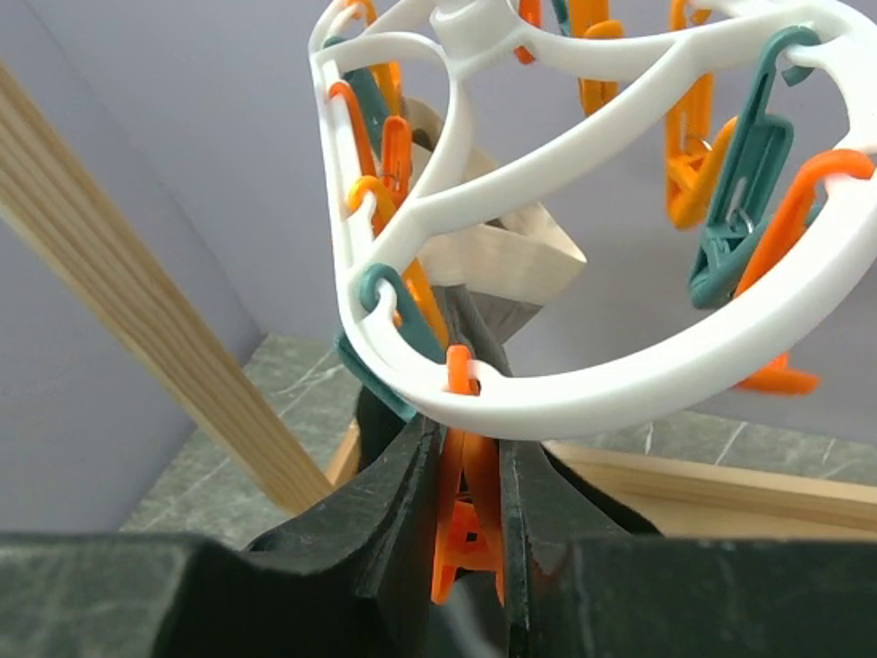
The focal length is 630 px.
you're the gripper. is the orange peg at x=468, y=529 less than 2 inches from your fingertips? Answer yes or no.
Yes.

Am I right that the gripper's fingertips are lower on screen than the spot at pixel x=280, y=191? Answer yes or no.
Yes.

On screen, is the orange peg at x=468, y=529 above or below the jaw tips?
Below.

